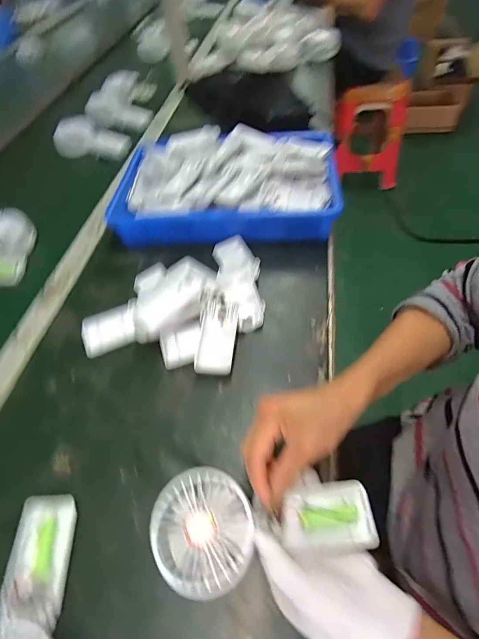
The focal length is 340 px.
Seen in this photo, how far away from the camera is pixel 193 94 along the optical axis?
756 mm

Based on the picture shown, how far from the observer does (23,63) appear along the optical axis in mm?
1465

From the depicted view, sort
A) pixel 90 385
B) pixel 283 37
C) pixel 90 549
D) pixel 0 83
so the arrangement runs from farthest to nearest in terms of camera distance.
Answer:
pixel 0 83
pixel 283 37
pixel 90 385
pixel 90 549

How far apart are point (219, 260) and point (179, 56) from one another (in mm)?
866

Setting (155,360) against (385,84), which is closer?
(155,360)

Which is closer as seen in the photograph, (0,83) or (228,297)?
(228,297)

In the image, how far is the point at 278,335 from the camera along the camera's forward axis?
1.514 feet

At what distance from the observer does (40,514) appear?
1.060ft

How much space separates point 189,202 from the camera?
0.540 meters

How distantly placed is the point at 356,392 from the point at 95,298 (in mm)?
383

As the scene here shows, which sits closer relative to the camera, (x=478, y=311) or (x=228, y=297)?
(x=478, y=311)

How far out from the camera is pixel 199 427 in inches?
15.17

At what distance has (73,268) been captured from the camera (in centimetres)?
56.3

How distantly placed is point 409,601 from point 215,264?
0.442 meters

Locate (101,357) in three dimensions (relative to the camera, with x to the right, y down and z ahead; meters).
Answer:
(-0.181, 0.051, 0.446)

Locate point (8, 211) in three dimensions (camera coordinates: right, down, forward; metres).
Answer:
(-0.416, -0.194, 0.621)

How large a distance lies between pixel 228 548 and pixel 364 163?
1988 millimetres

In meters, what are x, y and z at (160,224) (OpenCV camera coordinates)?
(-0.130, -0.154, 0.562)

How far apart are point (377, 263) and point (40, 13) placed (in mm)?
2457

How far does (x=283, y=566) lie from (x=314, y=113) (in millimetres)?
835

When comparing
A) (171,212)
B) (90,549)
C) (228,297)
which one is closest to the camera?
(90,549)

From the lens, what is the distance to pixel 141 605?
28.3cm

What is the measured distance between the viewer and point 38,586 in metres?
0.285
